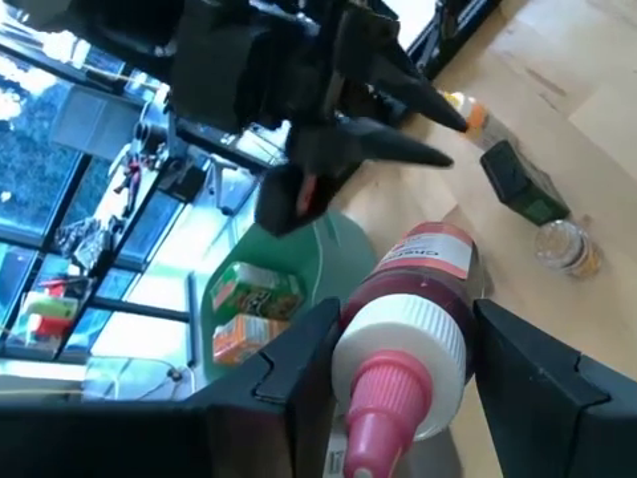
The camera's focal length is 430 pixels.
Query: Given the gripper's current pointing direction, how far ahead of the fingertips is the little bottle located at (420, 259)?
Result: 0.7 centimeters or so.
